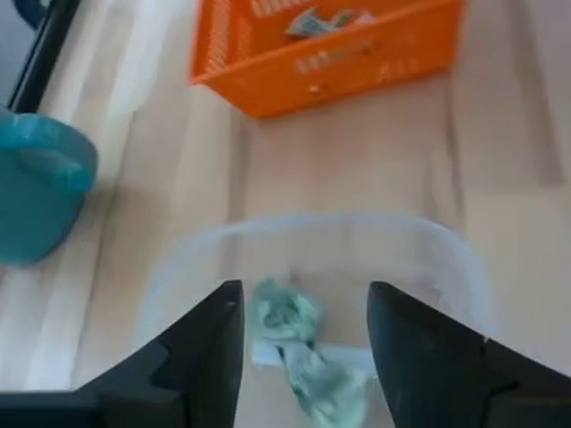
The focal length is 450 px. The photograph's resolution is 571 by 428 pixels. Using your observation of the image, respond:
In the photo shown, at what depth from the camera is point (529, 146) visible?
0.216 meters

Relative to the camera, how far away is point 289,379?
0.201m

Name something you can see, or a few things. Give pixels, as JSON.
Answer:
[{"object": "clear container", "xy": [183, 269]}]

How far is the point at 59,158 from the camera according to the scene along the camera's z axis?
284mm

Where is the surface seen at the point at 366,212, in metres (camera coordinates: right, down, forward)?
(0.042, -0.001, 0.234)

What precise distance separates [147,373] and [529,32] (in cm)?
26.4

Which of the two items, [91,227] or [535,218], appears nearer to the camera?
[535,218]

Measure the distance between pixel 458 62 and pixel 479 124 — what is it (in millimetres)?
44

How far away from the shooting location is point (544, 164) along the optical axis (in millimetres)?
210

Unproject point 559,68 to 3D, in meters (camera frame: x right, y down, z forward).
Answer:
(0.137, -0.073, 0.228)

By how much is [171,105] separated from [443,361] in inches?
12.11

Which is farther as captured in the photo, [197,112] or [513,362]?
[197,112]

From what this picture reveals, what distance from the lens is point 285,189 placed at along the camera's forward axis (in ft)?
0.858

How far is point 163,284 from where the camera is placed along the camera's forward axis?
10.47 inches

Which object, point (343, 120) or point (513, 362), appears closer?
point (513, 362)

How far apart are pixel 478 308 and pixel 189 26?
313 millimetres

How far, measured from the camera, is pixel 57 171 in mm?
289

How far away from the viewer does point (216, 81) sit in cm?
24.7
